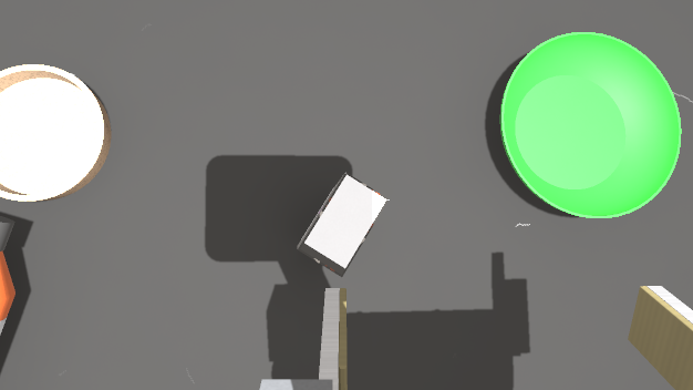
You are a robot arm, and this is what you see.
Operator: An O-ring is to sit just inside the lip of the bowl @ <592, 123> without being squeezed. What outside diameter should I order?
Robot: 9 cm.
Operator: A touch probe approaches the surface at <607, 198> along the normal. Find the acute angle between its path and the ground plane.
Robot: 46°.
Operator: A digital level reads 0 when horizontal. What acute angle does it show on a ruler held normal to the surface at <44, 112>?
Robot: 90°.
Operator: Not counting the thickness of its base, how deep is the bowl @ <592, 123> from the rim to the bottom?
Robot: 2 cm.
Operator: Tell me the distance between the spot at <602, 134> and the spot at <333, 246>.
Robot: 18 cm.
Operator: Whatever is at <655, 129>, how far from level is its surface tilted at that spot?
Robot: 49°.
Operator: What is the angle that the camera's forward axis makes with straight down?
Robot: 8°.
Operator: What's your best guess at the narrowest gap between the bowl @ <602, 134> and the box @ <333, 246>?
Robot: 7 cm.
